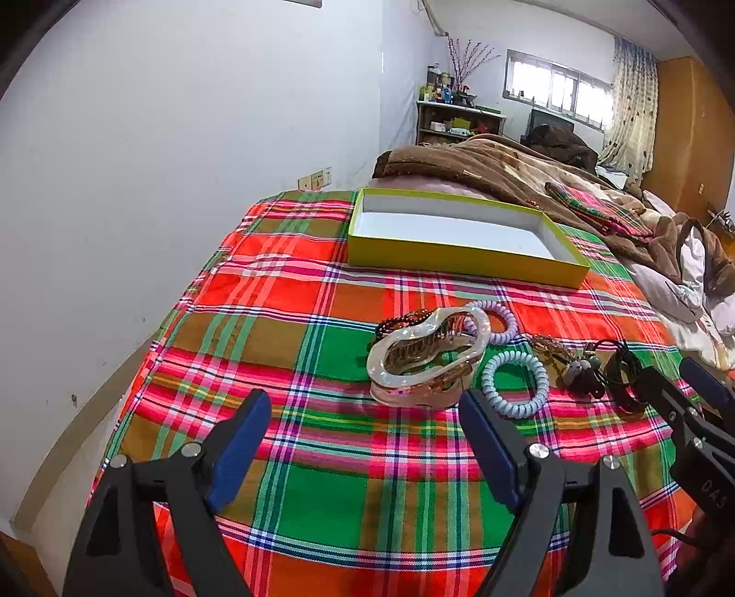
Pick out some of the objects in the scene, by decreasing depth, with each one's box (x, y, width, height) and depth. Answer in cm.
1. brown blanket: [373, 135, 362, 162]; 64.2 cm
2. yellow shallow box: [348, 188, 242, 101]; 34.3 cm
3. spiral hair tie: [464, 300, 54, 45]; 20.1 cm
4. clear hair claw clip: [367, 306, 124, 104]; 17.8 cm
5. spiral hair tie: [481, 350, 68, 69]; 15.7 cm
6. red plaid cloth: [105, 191, 587, 406]; 12.9 cm

